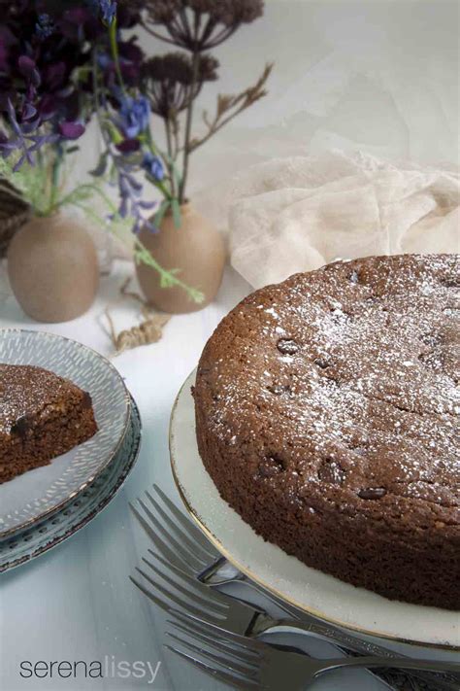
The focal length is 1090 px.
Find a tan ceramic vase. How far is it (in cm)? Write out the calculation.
Location: (185, 258)
Edges: (169, 313), (196, 211)
Apparent span = sqrt((196 - 169)^2 + (313 - 211)^2) = 106 px
Real span: about 8.7 cm
Distance from the camera = focal length * real span / apparent span = 1090 * 8.7 / 106 = 89.5 cm
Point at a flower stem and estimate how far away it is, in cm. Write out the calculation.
Location: (188, 127)
Edges: (180, 203), (196, 51)
Apparent span = sqrt((196 - 180)^2 + (203 - 51)^2) = 153 px
Real span: about 11.9 cm
Distance from the camera = focal length * real span / apparent span = 1090 * 11.9 / 153 = 84.8 cm
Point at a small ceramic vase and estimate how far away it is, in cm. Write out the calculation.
Location: (53, 268)
Edges: (46, 217), (60, 321)
Apparent span = sqrt((60 - 46)^2 + (321 - 217)^2) = 105 px
Real span: about 8.6 cm
Distance from the camera = focal length * real span / apparent span = 1090 * 8.6 / 105 = 89.3 cm
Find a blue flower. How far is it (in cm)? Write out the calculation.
Location: (134, 116)
Edges: (131, 138), (138, 96)
Apparent span = sqrt((138 - 131)^2 + (138 - 96)^2) = 43 px
Real span: about 3.3 cm
Distance from the camera = focal length * real span / apparent span = 1090 * 3.3 / 43 = 83.7 cm
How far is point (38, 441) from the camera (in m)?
0.759
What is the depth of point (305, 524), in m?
0.617
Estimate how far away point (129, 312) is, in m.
0.929
